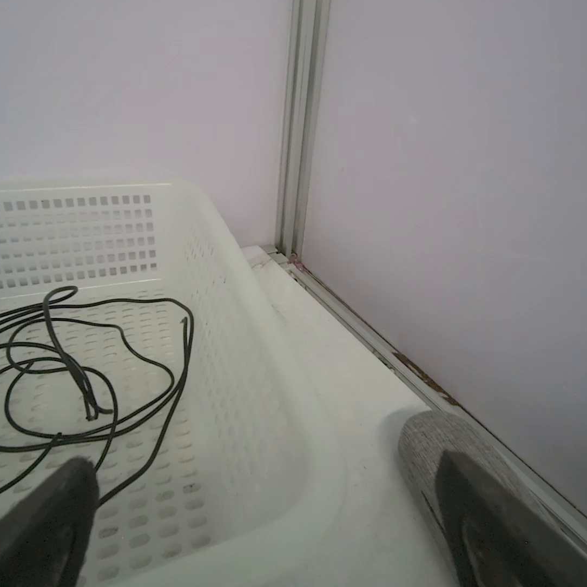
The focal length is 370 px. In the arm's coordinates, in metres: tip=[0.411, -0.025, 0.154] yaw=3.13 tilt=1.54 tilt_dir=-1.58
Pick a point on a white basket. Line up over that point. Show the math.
White basket: pixel (227, 513)
Where the gripper would land: (254, 552)
Gap right in the image ≈ -0.015 m
Gap up in the image ≈ 0.062 m
Image right, in the arm's axes = (cos(yaw), sin(yaw)) = (cos(3.13), sin(3.13)) = (-1.000, 0.012)
Image up, in the arm's axes = (-sin(yaw), cos(yaw)) = (-0.012, -1.000)
Move = gap right · image right + gap up · image up = -0.015 · (-1.000, 0.012) + 0.062 · (-0.012, -1.000) = (0.014, -0.062) m
Target = tip + move = (0.411, -0.025) + (0.014, -0.062) = (0.425, -0.087) m
Distance to move = √(0.014² + (-0.062)²) = 0.064 m
Lined up before the move (within 0.02 m)? 0.064 ≥ 0.02, so no
